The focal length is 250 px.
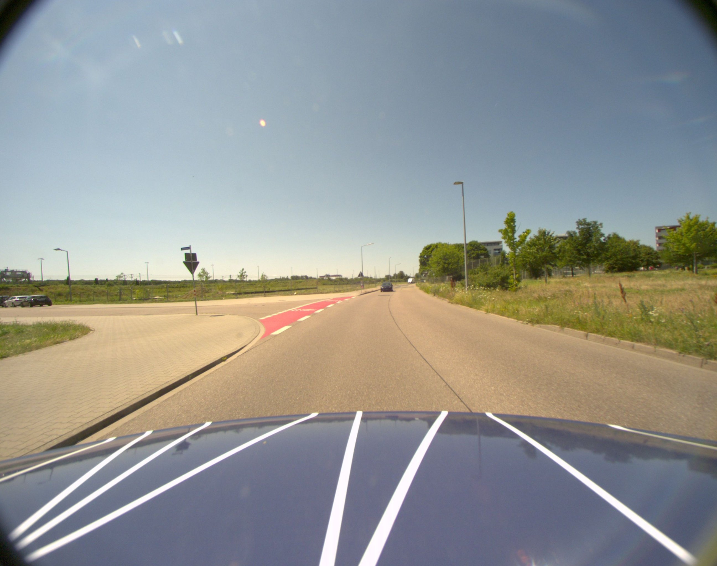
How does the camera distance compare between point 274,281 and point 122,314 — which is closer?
point 122,314

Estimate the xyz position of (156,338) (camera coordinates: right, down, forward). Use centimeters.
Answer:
(-660, 170, 816)

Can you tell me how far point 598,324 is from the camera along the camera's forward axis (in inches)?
246

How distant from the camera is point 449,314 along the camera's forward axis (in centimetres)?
1238

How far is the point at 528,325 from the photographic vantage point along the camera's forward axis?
833 cm

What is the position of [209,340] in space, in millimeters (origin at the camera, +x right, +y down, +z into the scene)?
(-4605, 1676, 7700)

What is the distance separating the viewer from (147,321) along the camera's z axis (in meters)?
13.1

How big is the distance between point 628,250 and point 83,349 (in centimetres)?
7872

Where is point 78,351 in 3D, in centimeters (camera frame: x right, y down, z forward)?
(-734, 171, 657)

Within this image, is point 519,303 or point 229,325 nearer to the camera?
point 229,325

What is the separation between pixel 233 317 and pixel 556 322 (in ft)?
45.8

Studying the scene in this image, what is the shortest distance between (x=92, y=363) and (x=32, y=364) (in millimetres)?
1428

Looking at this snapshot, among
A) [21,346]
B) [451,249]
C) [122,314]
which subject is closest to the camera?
[21,346]

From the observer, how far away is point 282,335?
8.44 meters

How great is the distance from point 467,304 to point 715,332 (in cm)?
863

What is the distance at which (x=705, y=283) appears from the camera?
1758cm

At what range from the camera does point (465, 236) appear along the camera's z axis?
17146 mm

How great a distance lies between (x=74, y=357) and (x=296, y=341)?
512cm

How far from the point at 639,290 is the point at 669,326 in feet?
55.0

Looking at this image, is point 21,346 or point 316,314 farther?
point 316,314

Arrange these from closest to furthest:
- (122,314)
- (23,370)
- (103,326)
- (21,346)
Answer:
1. (23,370)
2. (21,346)
3. (103,326)
4. (122,314)

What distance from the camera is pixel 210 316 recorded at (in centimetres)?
1422

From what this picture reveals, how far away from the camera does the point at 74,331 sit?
9217 millimetres
